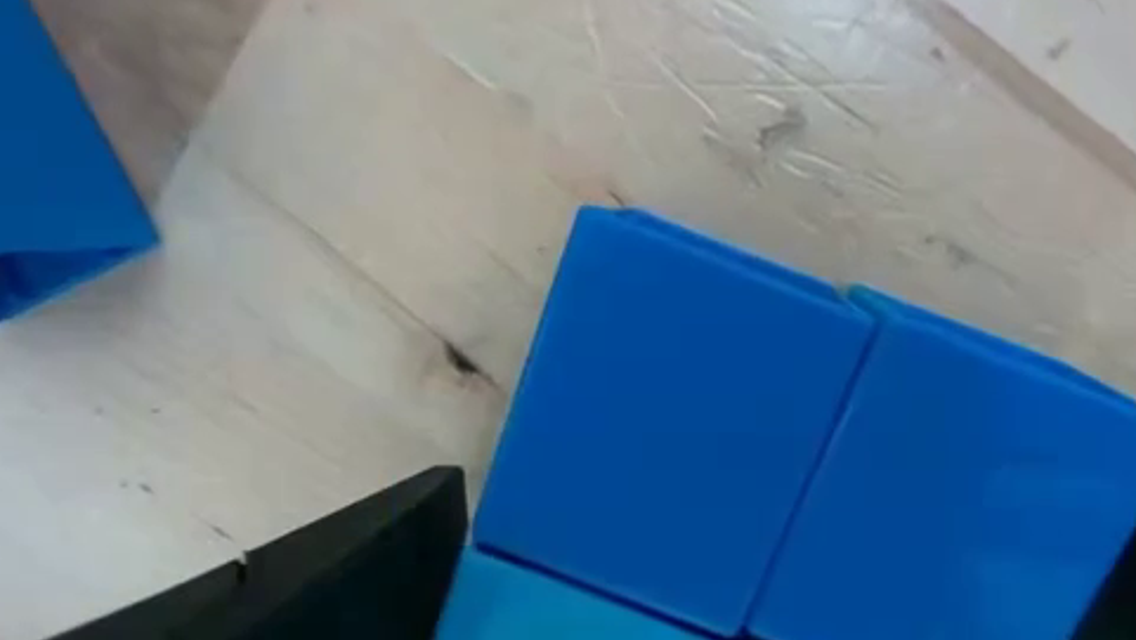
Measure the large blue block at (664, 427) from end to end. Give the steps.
True span ≈ 3.8 cm
Edges: (602, 590), (733, 248)
Apparent span = sqrt((733 - 602)^2 + (590 - 248)^2) = 366 px
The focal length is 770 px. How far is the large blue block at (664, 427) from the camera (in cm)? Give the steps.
Distance from the camera = focal length * true span / apparent span = 770 * 3.8 / 366 = 8.0 cm
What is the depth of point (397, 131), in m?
0.104
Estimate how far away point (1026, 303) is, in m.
0.103
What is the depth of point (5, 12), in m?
0.101
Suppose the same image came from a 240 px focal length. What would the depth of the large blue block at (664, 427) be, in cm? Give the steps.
Distance from the camera = focal length * true span / apparent span = 240 * 3.8 / 366 = 2.5 cm
